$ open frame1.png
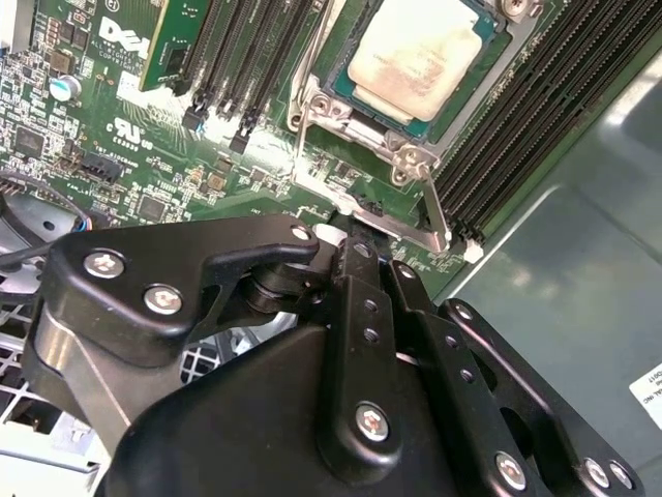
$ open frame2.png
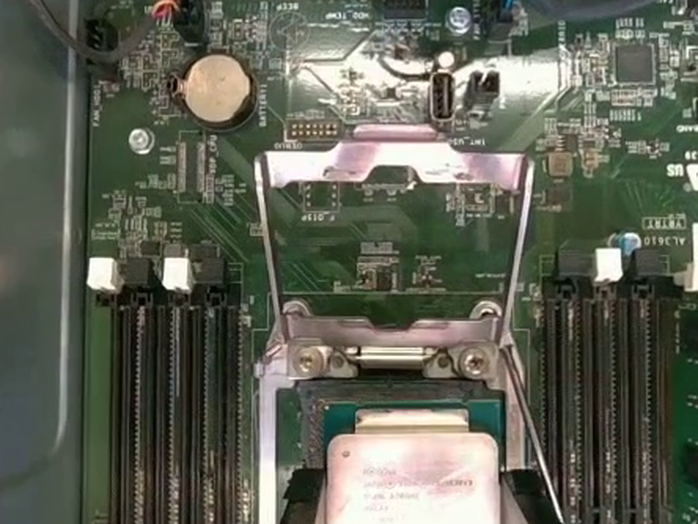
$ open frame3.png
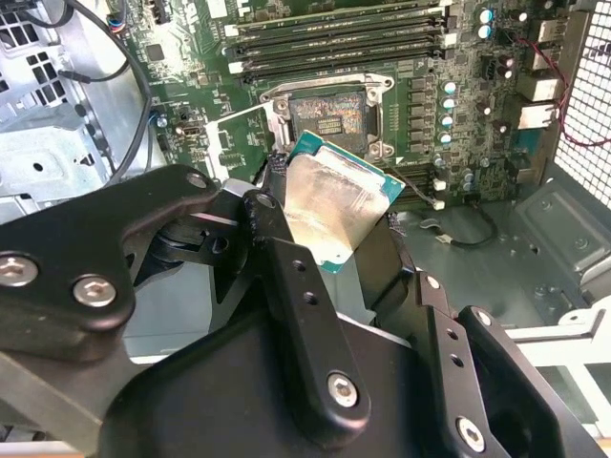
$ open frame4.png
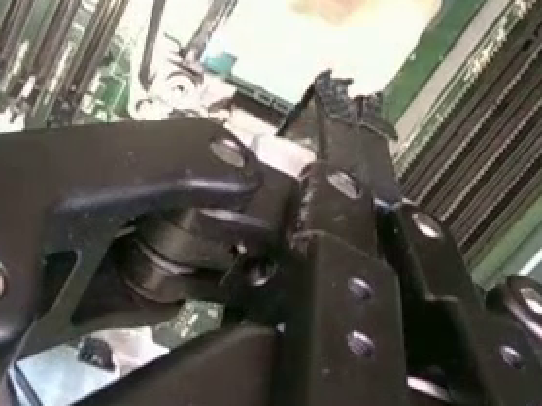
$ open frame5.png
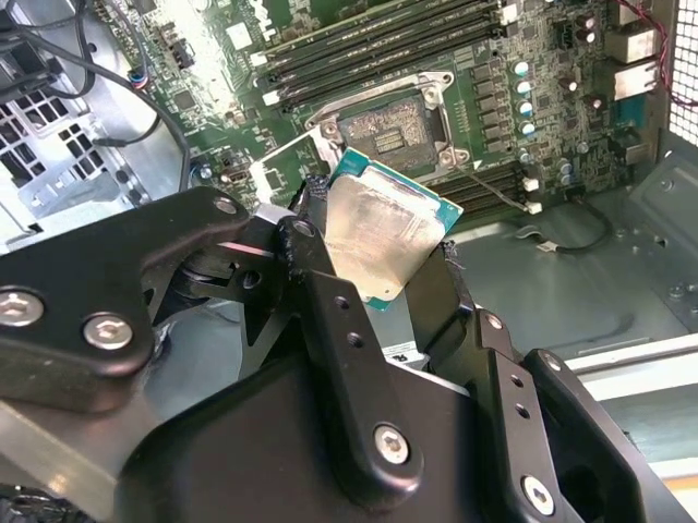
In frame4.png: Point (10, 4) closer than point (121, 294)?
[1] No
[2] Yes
1
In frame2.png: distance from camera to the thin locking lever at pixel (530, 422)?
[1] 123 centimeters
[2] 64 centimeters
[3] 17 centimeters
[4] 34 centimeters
3
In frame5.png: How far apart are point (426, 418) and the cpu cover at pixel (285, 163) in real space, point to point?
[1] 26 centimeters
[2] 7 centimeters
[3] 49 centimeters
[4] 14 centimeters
1
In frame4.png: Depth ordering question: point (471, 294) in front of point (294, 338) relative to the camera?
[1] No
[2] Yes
1
